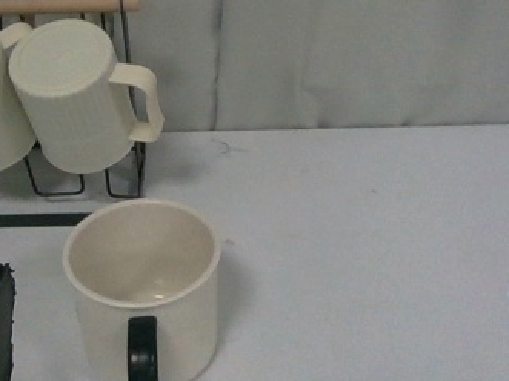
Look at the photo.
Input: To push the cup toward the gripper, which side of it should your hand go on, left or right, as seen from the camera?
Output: left
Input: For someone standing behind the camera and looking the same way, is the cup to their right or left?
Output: left
